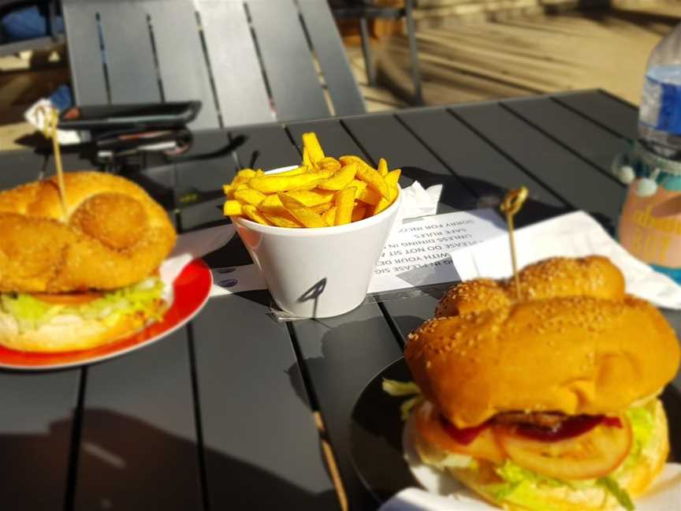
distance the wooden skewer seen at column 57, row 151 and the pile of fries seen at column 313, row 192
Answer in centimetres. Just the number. 14.4
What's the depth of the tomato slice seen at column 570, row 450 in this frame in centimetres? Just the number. 52.5
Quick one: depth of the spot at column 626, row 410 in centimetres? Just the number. 51.8
